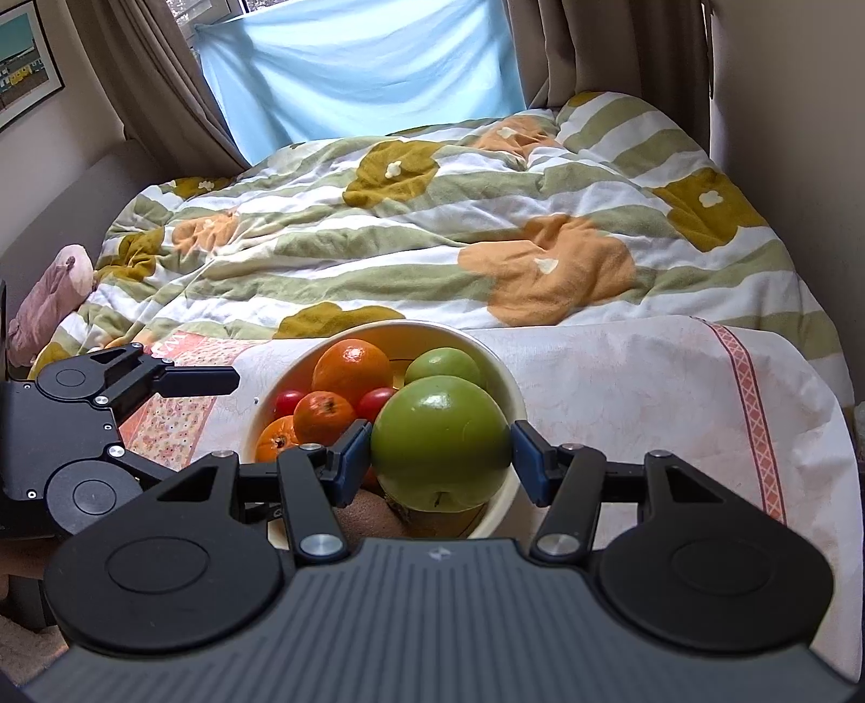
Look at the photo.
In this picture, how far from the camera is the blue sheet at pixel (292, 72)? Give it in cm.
Roughly 120.4 cm.
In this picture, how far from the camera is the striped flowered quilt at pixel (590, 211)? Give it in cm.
Roughly 65.4 cm.
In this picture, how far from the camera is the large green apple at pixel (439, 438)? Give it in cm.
Roughly 12.1 cm.
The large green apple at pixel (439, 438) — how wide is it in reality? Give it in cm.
I'd estimate 4.5 cm.
